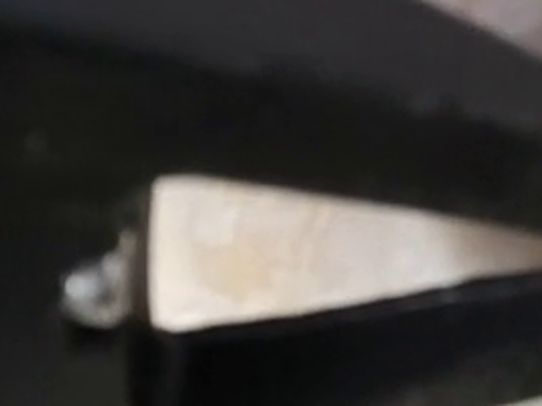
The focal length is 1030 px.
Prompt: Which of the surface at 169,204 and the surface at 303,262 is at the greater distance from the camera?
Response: The surface at 169,204.

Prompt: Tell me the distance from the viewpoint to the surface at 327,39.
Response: Approximately 62 mm.

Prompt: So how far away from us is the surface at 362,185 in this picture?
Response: Approximately 66 mm.

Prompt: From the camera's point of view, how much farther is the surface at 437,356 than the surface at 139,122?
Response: Approximately 34 mm.

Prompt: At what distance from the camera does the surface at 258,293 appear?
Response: Approximately 181 mm.

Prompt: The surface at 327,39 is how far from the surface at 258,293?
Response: Approximately 122 mm.

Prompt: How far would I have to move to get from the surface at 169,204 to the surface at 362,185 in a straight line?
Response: Approximately 144 mm.

